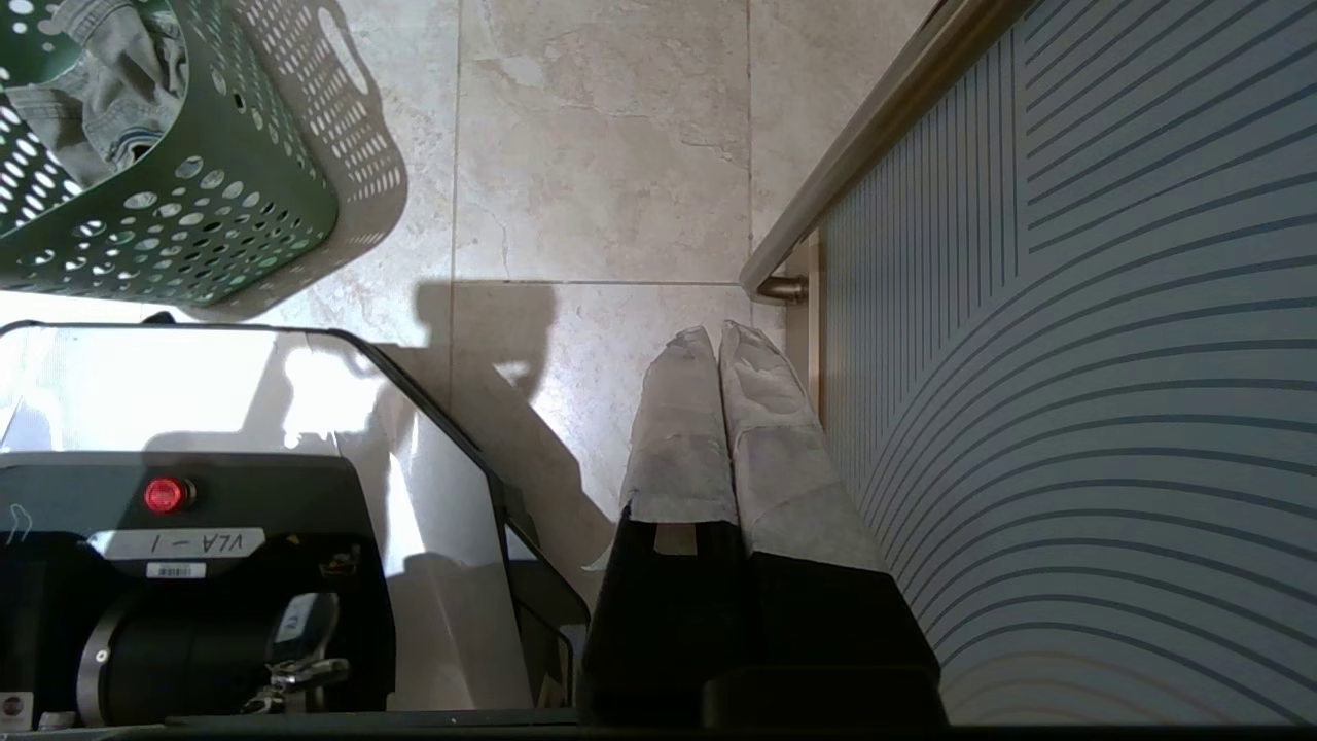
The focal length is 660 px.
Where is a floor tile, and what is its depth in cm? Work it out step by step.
Pixel: (605, 85)
Edge pixels: (459, 140), (746, 140)
Apparent size = 746 - 459 = 287 px
Real size ~ 32.1 cm
Distance from the camera = focal length * real size / apparent size = 660 * 32.1 / 287 = 73.8 cm
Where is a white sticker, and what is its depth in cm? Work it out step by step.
Pixel: (189, 541)
Edge pixels: (91, 545), (263, 542)
Apparent size = sqrt((263 - 91)**2 + (545 - 542)**2) = 172 px
Real size ~ 12.0 cm
Distance from the camera = focal length * real size / apparent size = 660 * 12.0 / 172 = 46.0 cm
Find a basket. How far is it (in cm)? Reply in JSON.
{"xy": [171, 235], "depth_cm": 51.3}
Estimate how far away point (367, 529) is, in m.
0.468
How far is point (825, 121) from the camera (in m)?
0.750
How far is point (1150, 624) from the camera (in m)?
0.227
